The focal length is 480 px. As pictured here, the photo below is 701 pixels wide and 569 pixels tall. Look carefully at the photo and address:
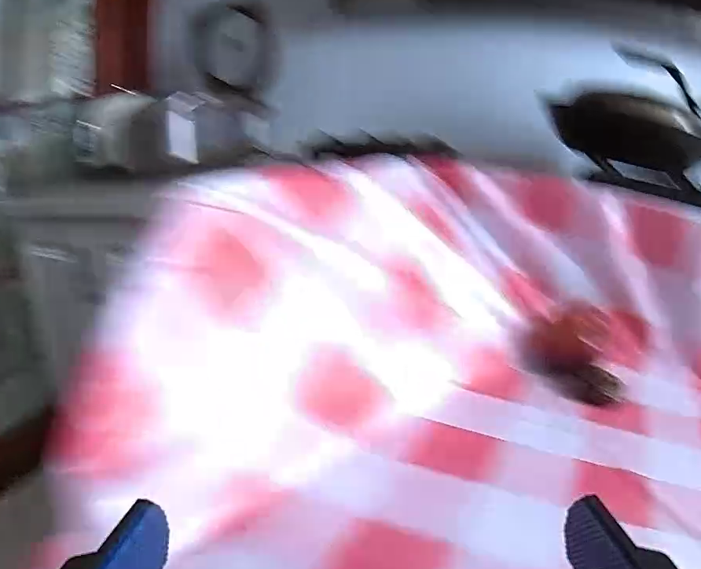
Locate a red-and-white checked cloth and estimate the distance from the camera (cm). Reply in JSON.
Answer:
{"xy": [449, 558], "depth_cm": 22.4}

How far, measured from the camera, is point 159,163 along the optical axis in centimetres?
94.2

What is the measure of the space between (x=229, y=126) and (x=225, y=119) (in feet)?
0.066

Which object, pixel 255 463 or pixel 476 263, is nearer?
pixel 255 463

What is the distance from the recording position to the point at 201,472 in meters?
0.226

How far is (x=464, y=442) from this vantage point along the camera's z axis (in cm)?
32.5

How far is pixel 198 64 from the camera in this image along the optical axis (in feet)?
3.780

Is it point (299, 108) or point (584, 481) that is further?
point (299, 108)

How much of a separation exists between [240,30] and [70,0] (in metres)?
0.703

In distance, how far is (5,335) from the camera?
1219mm

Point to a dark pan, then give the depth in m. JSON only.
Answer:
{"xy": [629, 122], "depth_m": 0.555}

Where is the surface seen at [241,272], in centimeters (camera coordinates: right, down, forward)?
(-5.8, -0.7, 25.7)

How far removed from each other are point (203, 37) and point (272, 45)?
0.637 ft

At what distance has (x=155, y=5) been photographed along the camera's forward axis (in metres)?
1.301

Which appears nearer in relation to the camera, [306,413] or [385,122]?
[306,413]

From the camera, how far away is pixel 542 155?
959mm

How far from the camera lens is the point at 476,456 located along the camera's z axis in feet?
1.018

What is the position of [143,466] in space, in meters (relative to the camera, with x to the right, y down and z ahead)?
(-0.101, 0.084, 0.206)

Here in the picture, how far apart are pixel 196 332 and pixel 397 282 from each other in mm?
153
